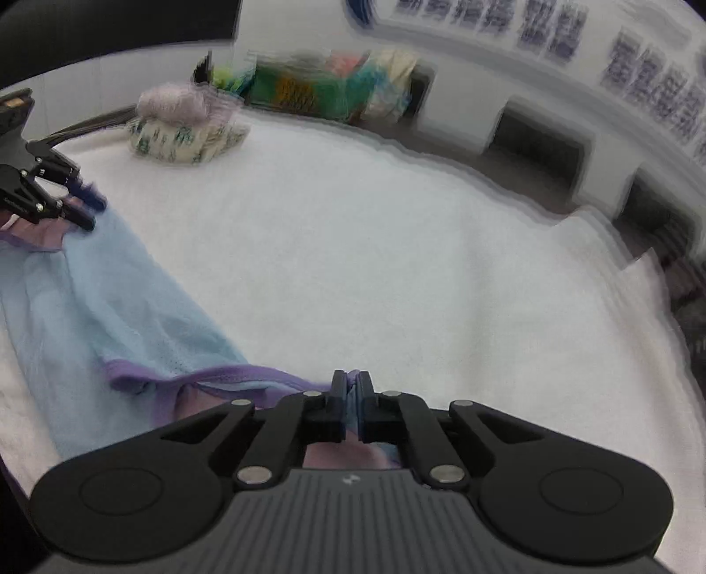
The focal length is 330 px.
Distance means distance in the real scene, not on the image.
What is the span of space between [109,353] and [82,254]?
5.50 inches

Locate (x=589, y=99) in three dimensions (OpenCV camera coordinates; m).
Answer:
(1.707, -1.448, 1.588)

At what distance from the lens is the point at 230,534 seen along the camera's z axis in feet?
0.126

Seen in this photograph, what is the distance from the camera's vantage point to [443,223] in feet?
1.272

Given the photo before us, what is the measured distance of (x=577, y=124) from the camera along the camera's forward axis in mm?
1744

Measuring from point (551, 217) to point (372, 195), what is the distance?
0.339 m

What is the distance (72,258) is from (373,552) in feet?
1.029

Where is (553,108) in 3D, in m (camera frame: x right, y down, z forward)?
(1.459, -1.397, 1.778)

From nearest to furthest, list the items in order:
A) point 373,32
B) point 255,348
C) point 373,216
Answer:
point 255,348 → point 373,216 → point 373,32

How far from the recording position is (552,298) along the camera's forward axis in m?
0.306

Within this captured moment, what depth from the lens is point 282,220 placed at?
0.323m

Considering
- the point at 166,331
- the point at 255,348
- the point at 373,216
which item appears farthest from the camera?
the point at 373,216

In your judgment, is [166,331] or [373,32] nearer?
[166,331]

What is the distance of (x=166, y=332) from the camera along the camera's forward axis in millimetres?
176

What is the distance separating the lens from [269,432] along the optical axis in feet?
0.232

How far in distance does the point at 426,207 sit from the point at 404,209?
0.038 metres

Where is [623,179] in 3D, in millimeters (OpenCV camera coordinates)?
(2063, -920, 1758)

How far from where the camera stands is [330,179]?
0.423m

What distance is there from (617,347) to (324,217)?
1.163 feet

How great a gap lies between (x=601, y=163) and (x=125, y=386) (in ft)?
9.183

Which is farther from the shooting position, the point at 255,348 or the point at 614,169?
the point at 614,169

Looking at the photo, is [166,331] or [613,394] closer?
[166,331]

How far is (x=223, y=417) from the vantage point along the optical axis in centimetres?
7.7
